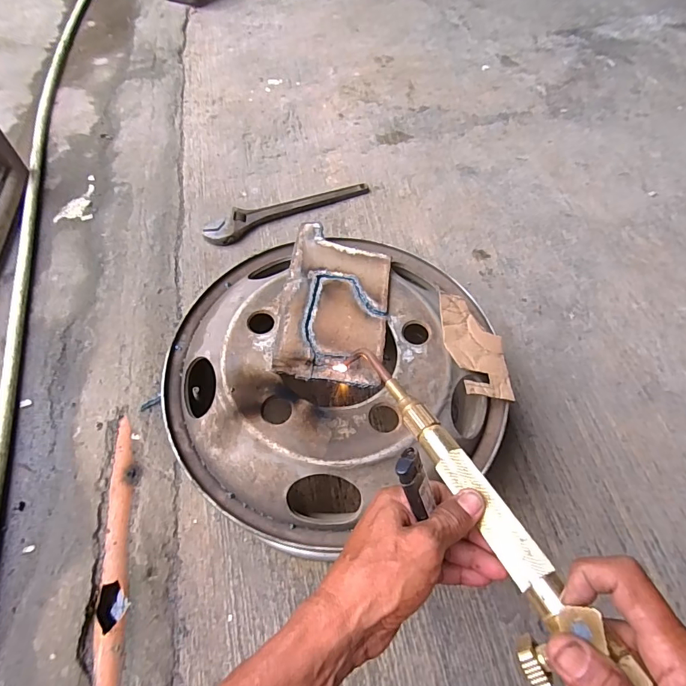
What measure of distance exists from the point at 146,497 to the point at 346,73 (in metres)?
1.282

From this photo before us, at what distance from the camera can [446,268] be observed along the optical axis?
2.878 ft

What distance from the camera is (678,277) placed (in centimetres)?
88.7

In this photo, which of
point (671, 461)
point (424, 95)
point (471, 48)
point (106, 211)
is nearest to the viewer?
point (671, 461)

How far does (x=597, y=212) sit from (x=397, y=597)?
103.1cm

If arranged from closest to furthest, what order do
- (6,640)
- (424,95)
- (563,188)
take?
(6,640) < (563,188) < (424,95)

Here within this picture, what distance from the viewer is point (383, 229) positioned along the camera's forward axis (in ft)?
3.046

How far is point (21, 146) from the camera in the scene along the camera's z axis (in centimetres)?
103.7

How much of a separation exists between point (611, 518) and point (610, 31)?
1716mm

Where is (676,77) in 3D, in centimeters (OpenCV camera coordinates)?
(106.0, -84.2, 133.4)

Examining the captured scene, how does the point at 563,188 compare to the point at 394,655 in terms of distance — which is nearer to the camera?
the point at 394,655

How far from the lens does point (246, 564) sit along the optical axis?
57.7cm

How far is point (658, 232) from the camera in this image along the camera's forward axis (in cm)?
95.3

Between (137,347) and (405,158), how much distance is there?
30.56 inches

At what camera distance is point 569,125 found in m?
1.172

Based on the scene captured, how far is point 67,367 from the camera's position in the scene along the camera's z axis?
72.3 centimetres

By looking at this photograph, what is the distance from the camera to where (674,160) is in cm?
110.0

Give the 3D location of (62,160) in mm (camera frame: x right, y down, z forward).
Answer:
(-683, -444, 1023)

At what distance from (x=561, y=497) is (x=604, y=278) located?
1.584 ft

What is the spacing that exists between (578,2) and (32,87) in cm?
195.3

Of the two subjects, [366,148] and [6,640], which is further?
[366,148]

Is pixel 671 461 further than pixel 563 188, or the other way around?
pixel 563 188

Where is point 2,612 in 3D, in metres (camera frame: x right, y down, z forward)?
(-0.438, 0.346, 0.539)
